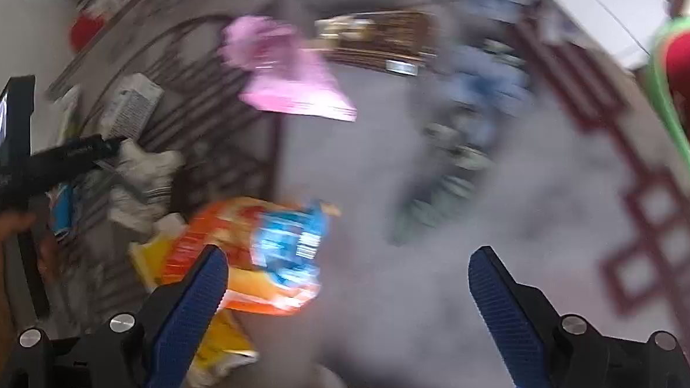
the yellow packet vs the flat brown box nearer: The yellow packet
straight-line distance the yellow packet at (219, 337) to the pink wrapper at (284, 74): 0.19 m
range to the pink wrapper: 0.25 m
the flat brown box length estimate: 0.09 m
